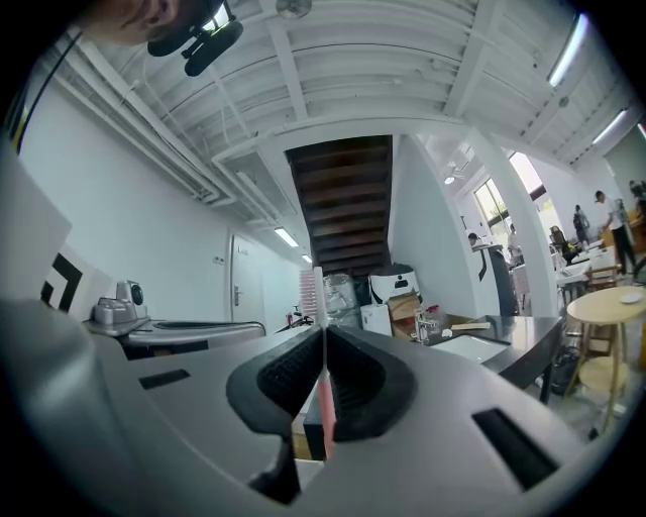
the surface at column 222, row 263 z-depth: 2.23 meters
the surface at column 288, row 226 or the surface at column 350, row 170 in front: the surface at column 350, row 170
farther from viewpoint the surface at column 252, row 314 vs the surface at column 352, row 191: the surface at column 252, row 314
